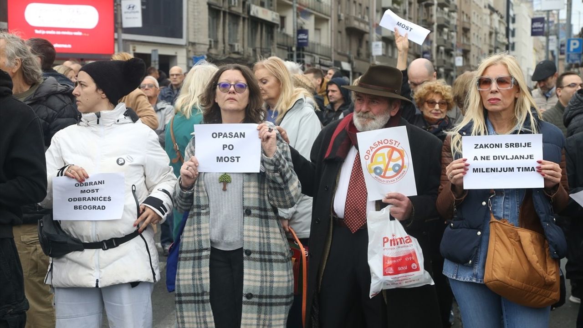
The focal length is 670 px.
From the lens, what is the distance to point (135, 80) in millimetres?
4070

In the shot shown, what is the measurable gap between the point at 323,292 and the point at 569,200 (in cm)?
149

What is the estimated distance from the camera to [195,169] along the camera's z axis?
3.79 m

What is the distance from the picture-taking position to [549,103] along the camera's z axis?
9.23 metres

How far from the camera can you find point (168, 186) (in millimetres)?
3996

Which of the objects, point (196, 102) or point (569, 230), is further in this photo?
point (196, 102)

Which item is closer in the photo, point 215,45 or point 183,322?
point 183,322

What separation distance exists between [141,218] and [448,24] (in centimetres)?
7787

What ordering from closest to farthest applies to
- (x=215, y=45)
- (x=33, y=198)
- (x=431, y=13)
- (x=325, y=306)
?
1. (x=33, y=198)
2. (x=325, y=306)
3. (x=215, y=45)
4. (x=431, y=13)

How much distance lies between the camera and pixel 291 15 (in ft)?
150

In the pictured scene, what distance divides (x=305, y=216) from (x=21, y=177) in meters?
2.08

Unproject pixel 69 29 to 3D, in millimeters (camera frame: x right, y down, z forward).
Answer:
(-7481, -4529, 22484)

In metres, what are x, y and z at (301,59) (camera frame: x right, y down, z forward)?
(0.69, -6.99, 44.53)

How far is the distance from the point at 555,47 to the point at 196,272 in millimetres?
51659

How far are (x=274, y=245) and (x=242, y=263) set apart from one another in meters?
0.21

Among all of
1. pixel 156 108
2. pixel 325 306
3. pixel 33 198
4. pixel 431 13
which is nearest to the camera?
pixel 33 198

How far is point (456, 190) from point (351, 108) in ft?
13.6

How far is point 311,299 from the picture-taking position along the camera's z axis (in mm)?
3889

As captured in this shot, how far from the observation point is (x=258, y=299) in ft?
12.4

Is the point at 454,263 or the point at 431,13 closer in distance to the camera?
the point at 454,263

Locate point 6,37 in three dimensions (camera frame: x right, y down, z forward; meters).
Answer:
(-1.83, -0.81, 4.27)

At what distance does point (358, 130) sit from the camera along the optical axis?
155 inches

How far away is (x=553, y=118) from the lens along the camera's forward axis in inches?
293
